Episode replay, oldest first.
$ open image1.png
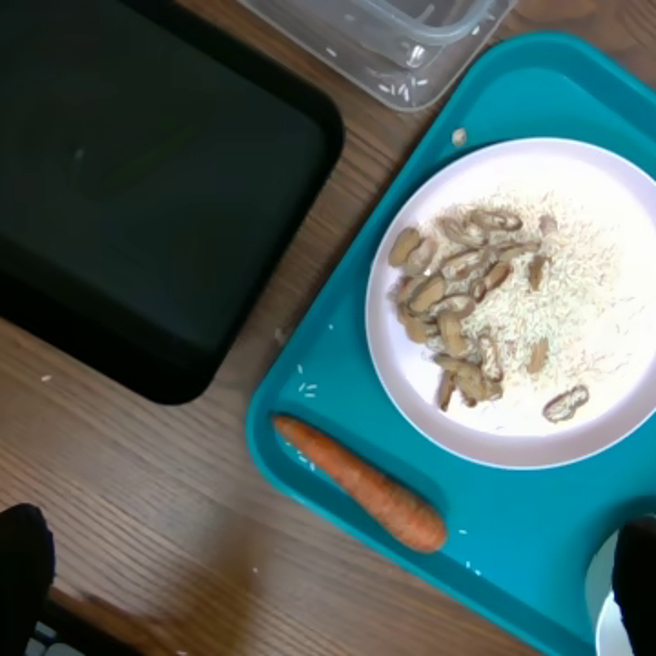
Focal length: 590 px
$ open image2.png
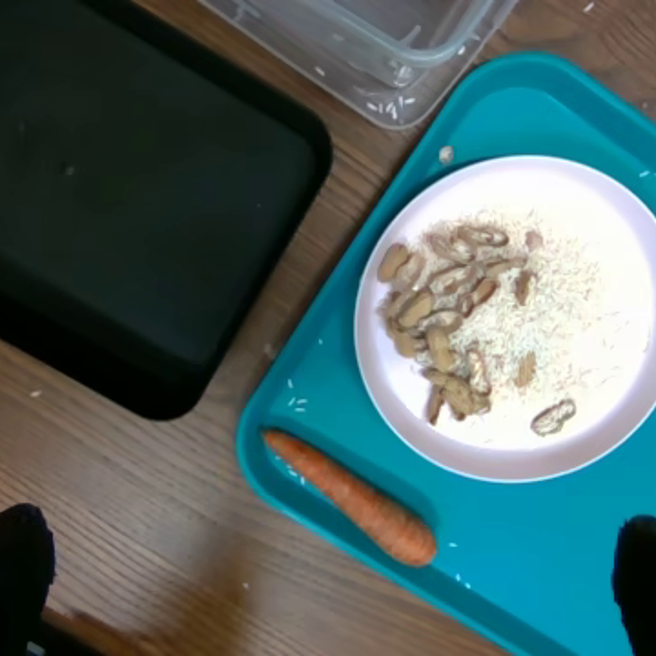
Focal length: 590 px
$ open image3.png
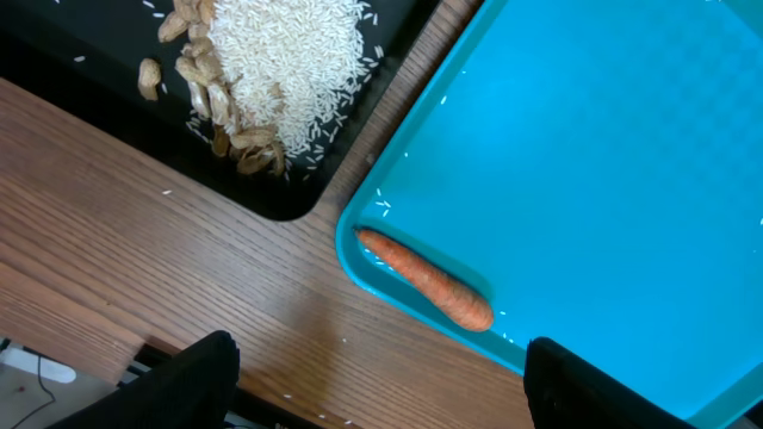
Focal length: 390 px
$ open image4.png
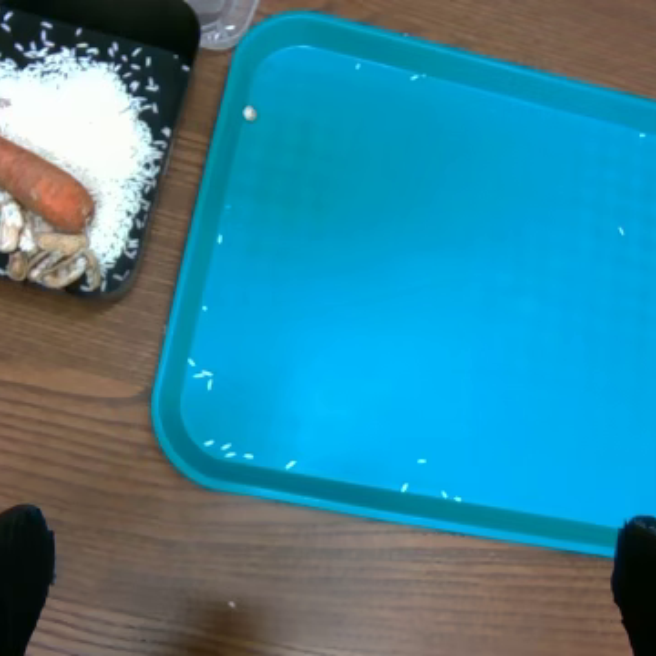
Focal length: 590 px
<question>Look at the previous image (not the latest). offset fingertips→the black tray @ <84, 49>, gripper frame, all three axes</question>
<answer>left by 7.3 inches, up by 2.4 inches, forward by 7.4 inches</answer>
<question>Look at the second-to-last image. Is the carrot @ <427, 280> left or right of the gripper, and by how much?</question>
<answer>right by 1.3 inches</answer>
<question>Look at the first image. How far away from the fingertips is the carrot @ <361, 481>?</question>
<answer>10.2 inches</answer>
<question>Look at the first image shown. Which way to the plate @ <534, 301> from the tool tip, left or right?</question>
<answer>right</answer>
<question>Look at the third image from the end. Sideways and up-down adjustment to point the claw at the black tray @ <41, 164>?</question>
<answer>left by 6.7 inches, up by 0.3 inches</answer>
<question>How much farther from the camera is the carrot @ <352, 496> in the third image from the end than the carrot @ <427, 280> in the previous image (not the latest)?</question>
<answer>2.6 inches</answer>
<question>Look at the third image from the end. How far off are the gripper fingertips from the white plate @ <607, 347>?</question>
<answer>11.9 inches</answer>
